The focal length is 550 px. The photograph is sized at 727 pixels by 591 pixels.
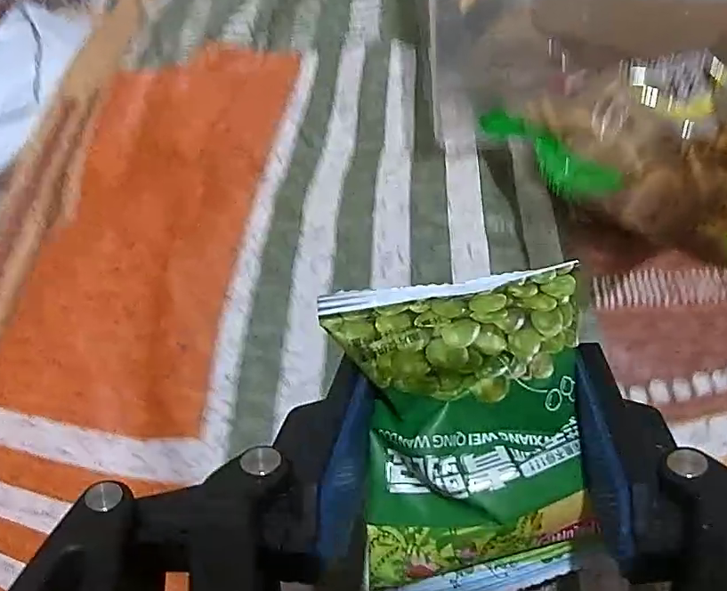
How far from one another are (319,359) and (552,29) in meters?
0.122

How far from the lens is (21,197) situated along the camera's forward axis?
244 millimetres

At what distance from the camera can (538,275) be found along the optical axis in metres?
0.107

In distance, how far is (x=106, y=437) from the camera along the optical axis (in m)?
0.151

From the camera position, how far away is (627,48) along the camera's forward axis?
0.499 feet

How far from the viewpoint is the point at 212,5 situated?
25.7cm

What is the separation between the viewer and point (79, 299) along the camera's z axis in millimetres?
176

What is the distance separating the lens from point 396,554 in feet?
0.332

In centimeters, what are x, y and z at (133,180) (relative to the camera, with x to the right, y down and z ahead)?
(-10.1, -4.5, 21.8)

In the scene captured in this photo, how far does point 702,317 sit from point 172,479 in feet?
0.533

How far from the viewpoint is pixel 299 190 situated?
0.191m

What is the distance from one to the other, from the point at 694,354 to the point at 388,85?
16.1 cm

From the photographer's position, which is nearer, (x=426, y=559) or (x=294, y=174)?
(x=426, y=559)

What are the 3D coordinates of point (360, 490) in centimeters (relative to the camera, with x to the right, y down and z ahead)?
(-0.2, 3.6, 9.7)

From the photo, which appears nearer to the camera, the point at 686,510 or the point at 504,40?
the point at 686,510

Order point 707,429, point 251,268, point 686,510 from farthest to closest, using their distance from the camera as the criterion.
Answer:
point 251,268 > point 707,429 > point 686,510

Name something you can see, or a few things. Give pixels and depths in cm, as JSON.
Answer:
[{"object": "green pea packet", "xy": [476, 428], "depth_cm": 10.0}, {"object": "striped bedspread", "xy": [138, 223], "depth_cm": 19.0}]

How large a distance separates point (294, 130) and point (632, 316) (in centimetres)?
14.6
